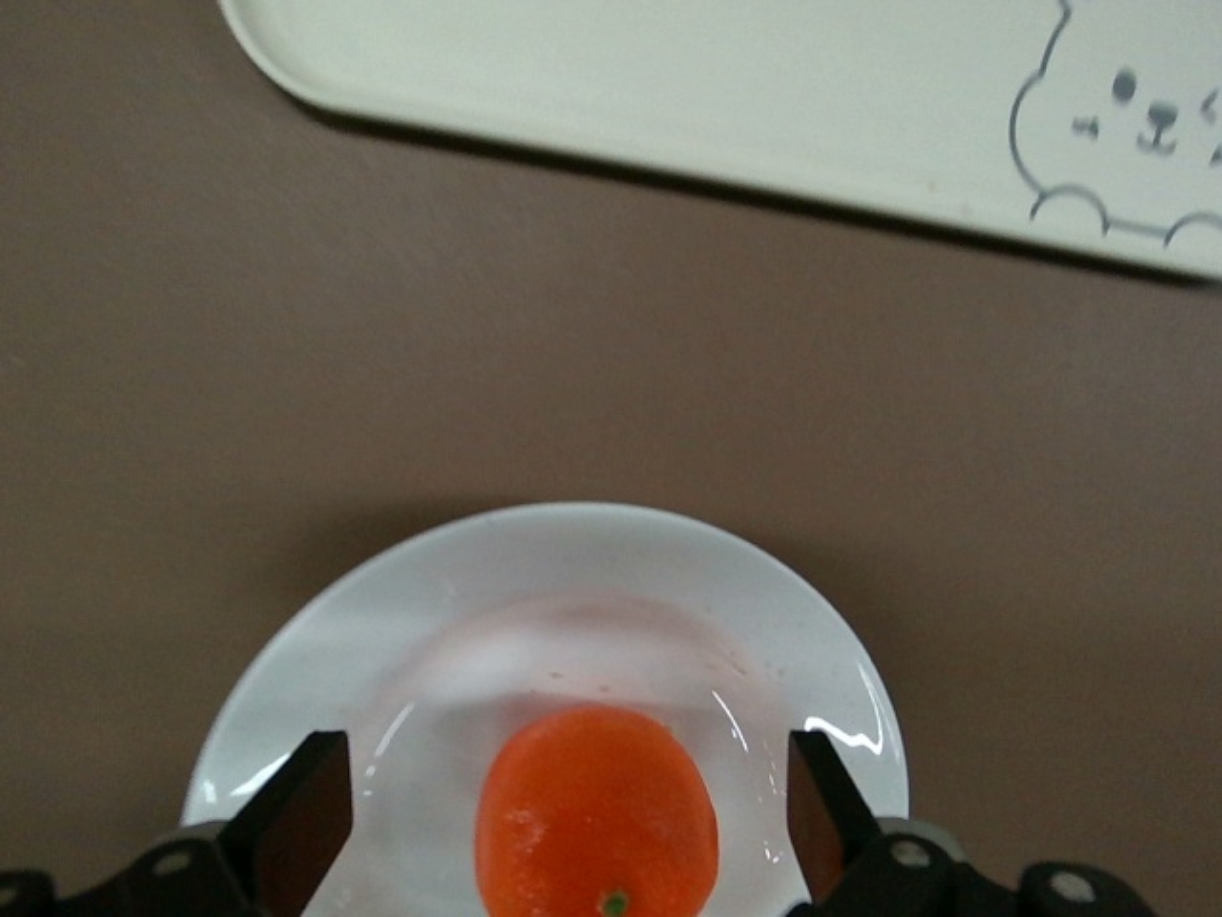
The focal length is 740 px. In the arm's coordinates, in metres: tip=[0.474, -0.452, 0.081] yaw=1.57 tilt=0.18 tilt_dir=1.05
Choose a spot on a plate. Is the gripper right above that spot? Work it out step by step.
Plate: at (503, 619)
Going straight down, the gripper lands at: (547, 615)
Offset right in the image ≈ -0.014 m
Offset up in the image ≈ 0.000 m
Image right, in the arm's axes = (cos(yaw), sin(yaw)) = (cos(1.57), sin(1.57)) = (0.001, 1.000)
Image up, in the arm's axes = (-sin(yaw), cos(yaw)) = (-1.000, 0.001)
Move = offset right × image right + offset up × image up = -0.014 × (0.001, 1.000) + 0.000 × (-1.000, 0.001) = (0.000, -0.014) m
New position = tip + move = (0.474, -0.452) + (0.000, -0.014) = (0.474, -0.466) m
Length of the move = √(0.000² + (-0.014)²) = 0.014 m
Lined up (within 0.02 m)? 0.014 < 0.02, so yes
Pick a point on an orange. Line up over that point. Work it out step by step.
Orange: at (596, 822)
Going straight down, the gripper lands at: (547, 615)
Offset right in the image ≈ 0.009 m
Offset up in the image ≈ -0.043 m
Image right, in the arm's axes = (cos(yaw), sin(yaw)) = (cos(1.57), sin(1.57)) = (0.001, 1.000)
Image up, in the arm's axes = (-sin(yaw), cos(yaw)) = (-1.000, 0.001)
Move = offset right × image right + offset up × image up = 0.009 × (0.001, 1.000) + (-0.043) × (-1.000, 0.001) = (0.043, 0.009) m
New position = tip + move = (0.474, -0.452) + (0.043, 0.009) = (0.517, -0.443) m
Length of the move = √(0.043² + 0.009²) = 0.044 m
Lined up before moving (within 0.02 m)? 0.044 ≥ 0.02, so no
